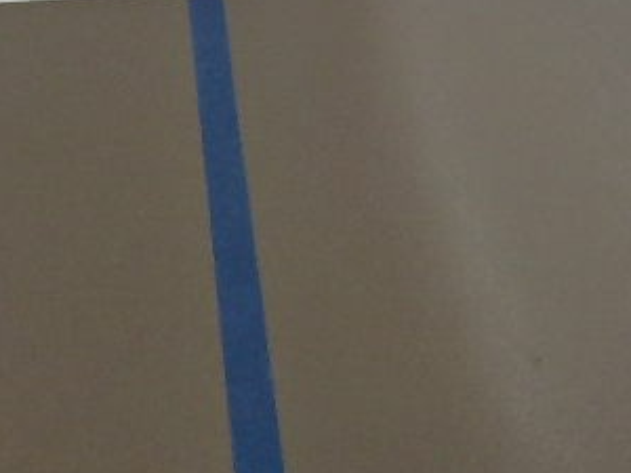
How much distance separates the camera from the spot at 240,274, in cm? That's 22.9 centimetres.
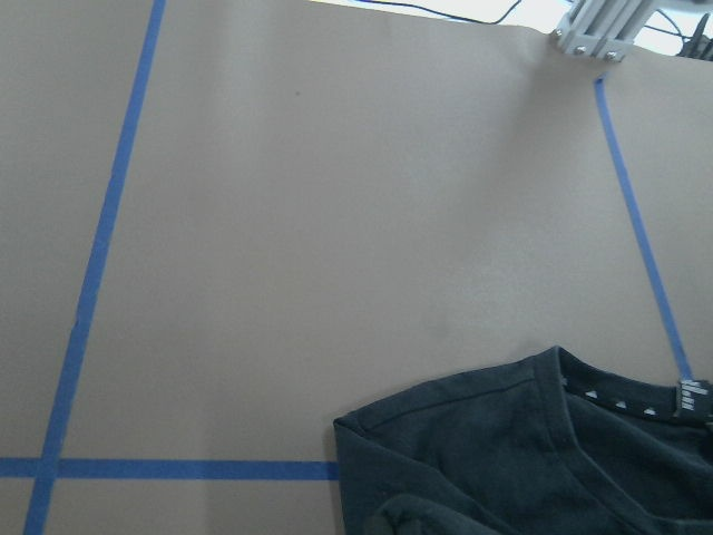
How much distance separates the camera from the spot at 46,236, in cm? That's 33.0 centimetres.
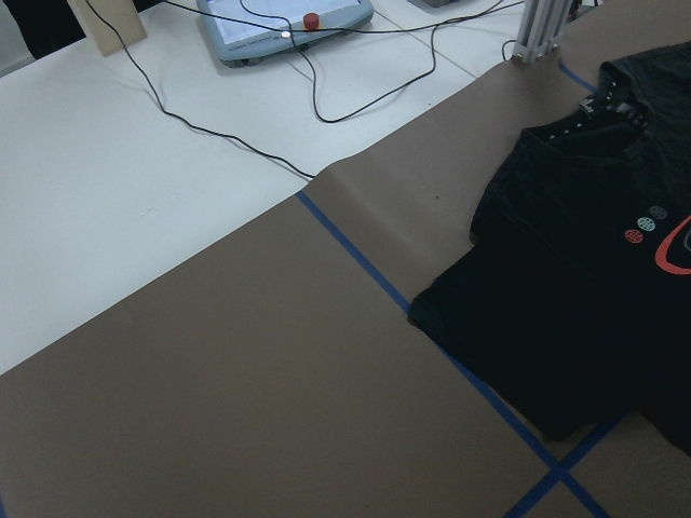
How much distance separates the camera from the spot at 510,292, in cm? That's 50.9 centimetres.
